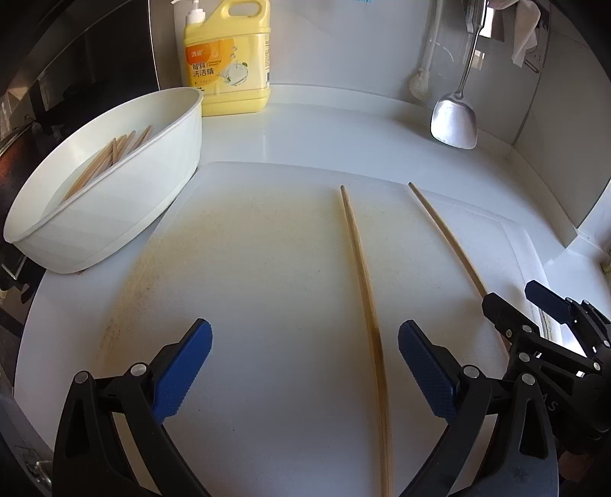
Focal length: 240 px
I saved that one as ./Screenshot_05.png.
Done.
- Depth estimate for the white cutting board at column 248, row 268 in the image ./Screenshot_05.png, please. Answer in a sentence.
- The white cutting board at column 248, row 268 in the image ./Screenshot_05.png appears at a camera distance of 0.146 metres.
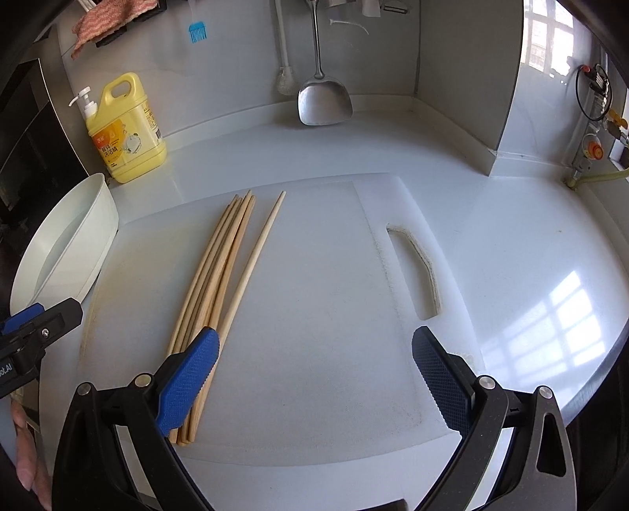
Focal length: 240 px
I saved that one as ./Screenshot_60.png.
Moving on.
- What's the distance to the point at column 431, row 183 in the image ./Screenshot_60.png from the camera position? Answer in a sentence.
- The point at column 431, row 183 in the image ./Screenshot_60.png sits 0.271 metres from the camera.
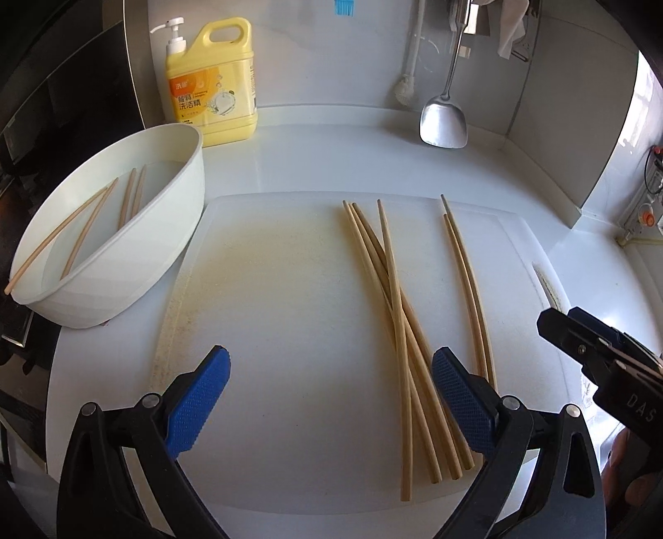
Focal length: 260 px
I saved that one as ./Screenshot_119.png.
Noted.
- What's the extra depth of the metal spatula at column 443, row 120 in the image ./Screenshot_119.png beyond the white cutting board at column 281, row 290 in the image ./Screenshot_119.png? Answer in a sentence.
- Taking the white cutting board at column 281, row 290 in the image ./Screenshot_119.png as the reference, the metal spatula at column 443, row 120 in the image ./Screenshot_119.png is farther away by 0.158 metres.
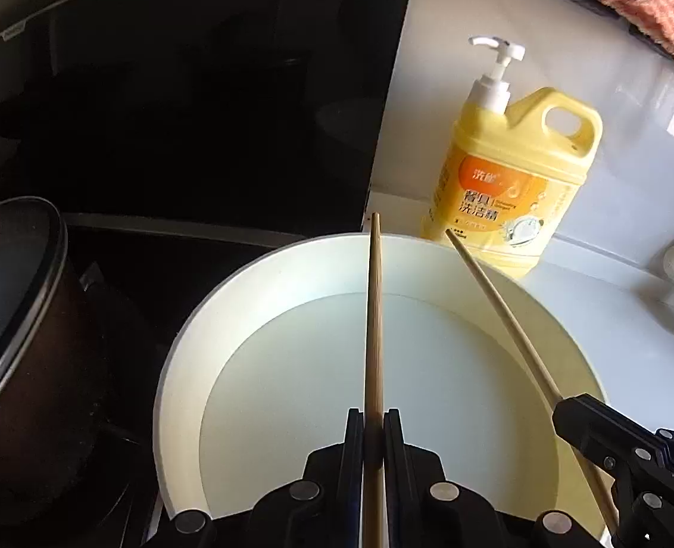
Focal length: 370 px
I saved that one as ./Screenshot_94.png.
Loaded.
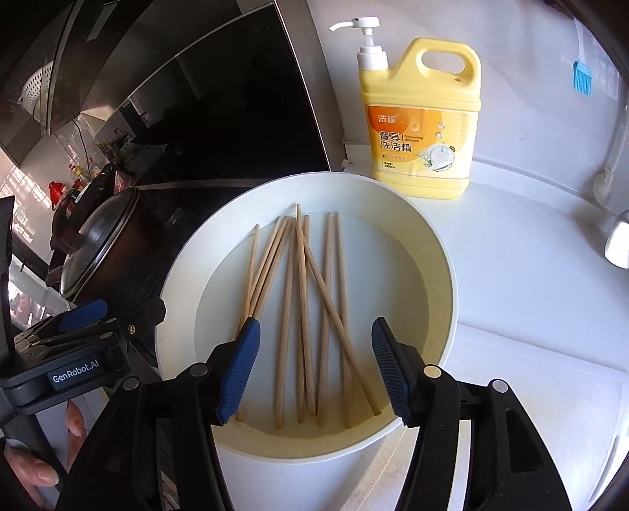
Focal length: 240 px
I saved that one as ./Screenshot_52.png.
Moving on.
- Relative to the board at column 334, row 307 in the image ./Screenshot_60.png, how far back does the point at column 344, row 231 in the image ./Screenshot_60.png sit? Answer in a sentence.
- The point at column 344, row 231 in the image ./Screenshot_60.png is more remote from the camera than the board at column 334, row 307 in the image ./Screenshot_60.png by 0.042 metres.
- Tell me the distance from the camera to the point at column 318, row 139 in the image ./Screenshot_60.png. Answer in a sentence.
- The depth of the point at column 318, row 139 in the image ./Screenshot_60.png is 0.350 metres.
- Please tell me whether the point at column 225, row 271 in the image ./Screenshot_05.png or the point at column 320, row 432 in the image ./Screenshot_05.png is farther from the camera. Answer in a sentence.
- In terms of distance to the camera, between the point at column 225, row 271 in the image ./Screenshot_05.png and the point at column 320, row 432 in the image ./Screenshot_05.png the larger belongs to the point at column 225, row 271 in the image ./Screenshot_05.png.
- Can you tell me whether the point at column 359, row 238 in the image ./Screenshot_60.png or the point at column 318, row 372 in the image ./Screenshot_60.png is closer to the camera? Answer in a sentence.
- In the depth comparison of the point at column 359, row 238 in the image ./Screenshot_60.png and the point at column 318, row 372 in the image ./Screenshot_60.png, the closer one is the point at column 318, row 372 in the image ./Screenshot_60.png.
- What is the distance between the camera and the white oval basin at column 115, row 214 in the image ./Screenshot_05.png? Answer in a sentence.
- The white oval basin at column 115, row 214 in the image ./Screenshot_05.png is at a depth of 0.127 metres.
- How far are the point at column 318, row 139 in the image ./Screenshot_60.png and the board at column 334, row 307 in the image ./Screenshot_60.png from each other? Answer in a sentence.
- In the real scene, the point at column 318, row 139 in the image ./Screenshot_60.png and the board at column 334, row 307 in the image ./Screenshot_60.png are separated by 0.292 metres, point to point.
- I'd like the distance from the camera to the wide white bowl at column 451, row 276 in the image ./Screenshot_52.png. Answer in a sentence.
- The scene depth at the wide white bowl at column 451, row 276 in the image ./Screenshot_52.png is 0.160 metres.
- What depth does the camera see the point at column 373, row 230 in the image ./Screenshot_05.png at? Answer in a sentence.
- In camera coordinates, the point at column 373, row 230 in the image ./Screenshot_05.png has a depth of 0.170 metres.
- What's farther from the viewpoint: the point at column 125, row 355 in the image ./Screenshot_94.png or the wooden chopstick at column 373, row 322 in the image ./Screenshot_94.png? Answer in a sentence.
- Out of the point at column 125, row 355 in the image ./Screenshot_94.png and the wooden chopstick at column 373, row 322 in the image ./Screenshot_94.png, the one further from the camera is the point at column 125, row 355 in the image ./Screenshot_94.png.
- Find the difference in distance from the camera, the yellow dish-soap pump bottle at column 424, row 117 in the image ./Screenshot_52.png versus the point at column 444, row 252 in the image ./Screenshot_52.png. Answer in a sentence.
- The extra depth of the yellow dish-soap pump bottle at column 424, row 117 in the image ./Screenshot_52.png over the point at column 444, row 252 in the image ./Screenshot_52.png is 0.032 metres.
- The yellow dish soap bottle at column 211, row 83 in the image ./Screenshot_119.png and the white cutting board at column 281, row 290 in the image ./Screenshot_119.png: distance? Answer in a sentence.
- The vector from the yellow dish soap bottle at column 211, row 83 in the image ./Screenshot_119.png to the white cutting board at column 281, row 290 in the image ./Screenshot_119.png has a length of 0.334 metres.
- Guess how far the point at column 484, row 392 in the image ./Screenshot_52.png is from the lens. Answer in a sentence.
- The camera's distance to the point at column 484, row 392 in the image ./Screenshot_52.png comes out to 0.062 metres.
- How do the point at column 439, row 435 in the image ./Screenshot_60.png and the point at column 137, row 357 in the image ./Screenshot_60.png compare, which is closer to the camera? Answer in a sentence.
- Of the point at column 439, row 435 in the image ./Screenshot_60.png and the point at column 137, row 357 in the image ./Screenshot_60.png, the shallower in depth is the point at column 439, row 435 in the image ./Screenshot_60.png.
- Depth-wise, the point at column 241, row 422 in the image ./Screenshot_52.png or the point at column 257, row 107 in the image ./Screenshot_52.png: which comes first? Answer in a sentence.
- Of the point at column 241, row 422 in the image ./Screenshot_52.png and the point at column 257, row 107 in the image ./Screenshot_52.png, nearest the camera position is the point at column 241, row 422 in the image ./Screenshot_52.png.
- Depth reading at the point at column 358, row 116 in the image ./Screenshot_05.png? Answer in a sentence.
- The point at column 358, row 116 in the image ./Screenshot_05.png appears at a camera distance of 0.346 metres.
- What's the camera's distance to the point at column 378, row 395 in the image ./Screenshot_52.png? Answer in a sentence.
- The point at column 378, row 395 in the image ./Screenshot_52.png sits 0.179 metres from the camera.
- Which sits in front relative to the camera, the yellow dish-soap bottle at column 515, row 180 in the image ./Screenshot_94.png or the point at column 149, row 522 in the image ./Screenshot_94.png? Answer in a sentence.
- Weighing the yellow dish-soap bottle at column 515, row 180 in the image ./Screenshot_94.png against the point at column 149, row 522 in the image ./Screenshot_94.png for camera distance, the nearer is the point at column 149, row 522 in the image ./Screenshot_94.png.
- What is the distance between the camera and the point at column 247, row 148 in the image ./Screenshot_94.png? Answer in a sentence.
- The picture puts the point at column 247, row 148 in the image ./Screenshot_94.png at a depth of 0.325 metres.
